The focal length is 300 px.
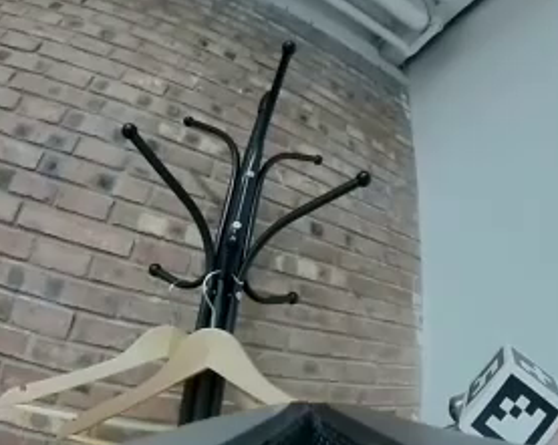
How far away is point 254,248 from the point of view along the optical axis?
16.64 inches

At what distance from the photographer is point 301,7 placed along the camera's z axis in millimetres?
1135

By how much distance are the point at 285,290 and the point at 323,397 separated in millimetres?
263

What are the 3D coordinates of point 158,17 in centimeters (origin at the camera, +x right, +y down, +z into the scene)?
(-35.7, -60.9, 79.6)

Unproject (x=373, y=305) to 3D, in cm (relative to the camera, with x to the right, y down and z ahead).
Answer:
(25.4, 22.0, 77.0)

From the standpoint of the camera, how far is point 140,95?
2.235 ft

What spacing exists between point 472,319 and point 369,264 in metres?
0.32

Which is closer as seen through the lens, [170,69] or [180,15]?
[170,69]

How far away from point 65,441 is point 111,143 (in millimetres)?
579

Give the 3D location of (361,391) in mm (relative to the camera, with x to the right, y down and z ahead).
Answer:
(202, 417, 662)

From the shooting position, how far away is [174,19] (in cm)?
82.0

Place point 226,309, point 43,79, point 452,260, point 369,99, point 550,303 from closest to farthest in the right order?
point 226,309 → point 550,303 → point 43,79 → point 452,260 → point 369,99

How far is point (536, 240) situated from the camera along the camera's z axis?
60.2 cm

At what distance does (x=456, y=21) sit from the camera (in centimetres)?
114.1

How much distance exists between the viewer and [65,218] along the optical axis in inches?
20.49

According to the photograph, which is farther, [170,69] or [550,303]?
[170,69]

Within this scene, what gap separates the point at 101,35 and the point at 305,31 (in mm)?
729

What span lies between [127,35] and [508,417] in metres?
1.04

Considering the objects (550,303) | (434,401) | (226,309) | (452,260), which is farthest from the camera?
(452,260)

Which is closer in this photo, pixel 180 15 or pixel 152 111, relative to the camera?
pixel 152 111

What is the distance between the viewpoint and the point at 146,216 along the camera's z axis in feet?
1.94

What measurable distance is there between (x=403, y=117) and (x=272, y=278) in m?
0.93

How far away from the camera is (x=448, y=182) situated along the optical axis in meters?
0.94
